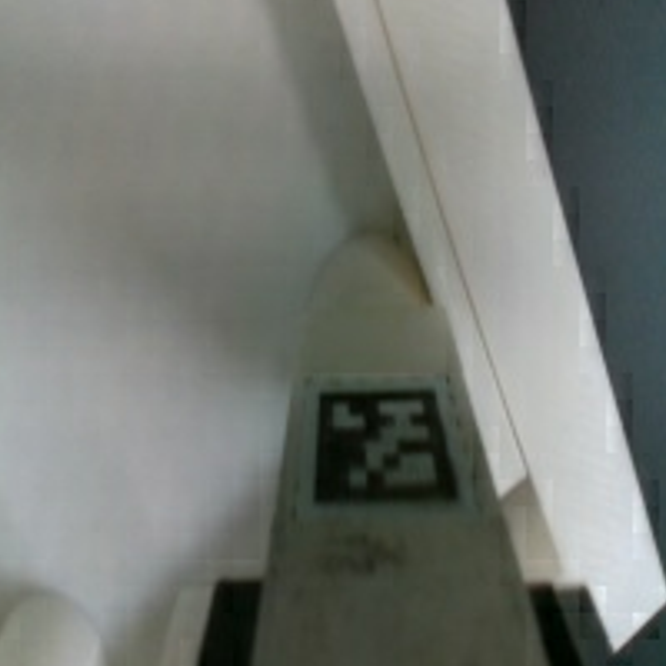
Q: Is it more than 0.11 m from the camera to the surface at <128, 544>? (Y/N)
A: Y.
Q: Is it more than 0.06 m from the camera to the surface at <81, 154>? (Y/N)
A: Y.
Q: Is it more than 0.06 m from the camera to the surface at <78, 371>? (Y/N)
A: Y.
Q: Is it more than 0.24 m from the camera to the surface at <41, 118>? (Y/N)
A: N.
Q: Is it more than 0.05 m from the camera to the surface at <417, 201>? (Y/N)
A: Y.
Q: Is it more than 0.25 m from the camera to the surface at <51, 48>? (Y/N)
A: N.
